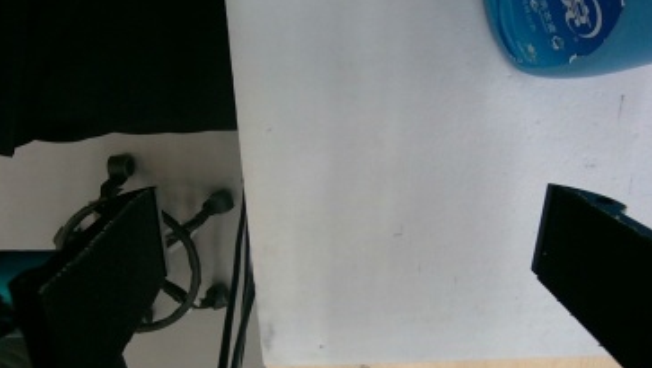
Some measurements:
<question>At what distance from the camera does the spot at (631, 239) appear, in meters?</question>
<answer>0.072</answer>
<question>Compute the depth of the spot at (42, 184) in camera coordinates. Use meters.</question>
<answer>0.907</answer>
<question>what depth is the bottle at pixel (586, 15) at
Use meters.</question>
<answer>0.156</answer>
<question>Please tell me the depth of the spot at (63, 36) as seen from the camera. Use meters.</question>
<answer>0.288</answer>
<question>What's the length of the vector from the spot at (419, 140) to the bottle at pixel (586, 15), in meters?</question>
<answer>0.108</answer>
<question>Need depth of the spot at (18, 128) from the camera. Use meters.</question>
<answer>0.339</answer>
<question>What is the depth value of the spot at (534, 8), in meters?</question>
<answer>0.183</answer>
<question>How much farther into the scene does the spot at (74, 76) lie than the spot at (419, 140), in meters?</question>
<answer>0.057</answer>
